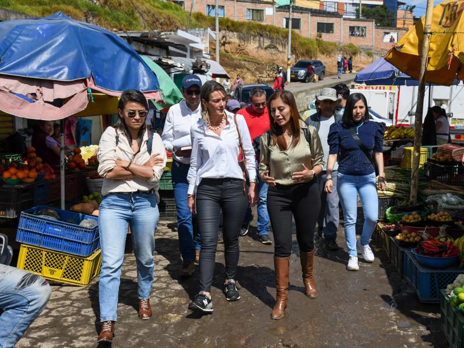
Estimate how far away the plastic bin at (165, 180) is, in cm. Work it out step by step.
Edge pixels: (166, 171), (166, 190)
Physical size ≈ 30.8 cm
Size in pixels = 190 − 171 = 19 px
Focal length ≈ 490 px
Distance from the camera = focal length × physical size / size in pixels = 490 × 30.8 / 19 = 794.3 cm
